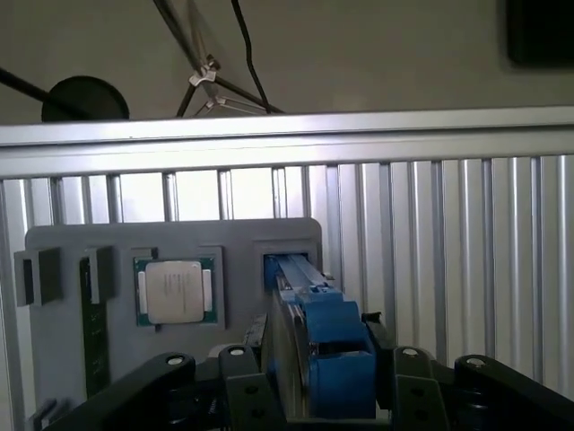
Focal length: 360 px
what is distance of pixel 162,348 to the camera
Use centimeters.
approx. 25.1 cm
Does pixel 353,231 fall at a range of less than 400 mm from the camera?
yes
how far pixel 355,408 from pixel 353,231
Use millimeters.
approx. 165 mm
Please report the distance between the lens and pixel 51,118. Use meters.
approx. 0.978 m
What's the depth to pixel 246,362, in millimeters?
approx. 106 mm
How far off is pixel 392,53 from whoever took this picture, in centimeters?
approx. 104.9 cm
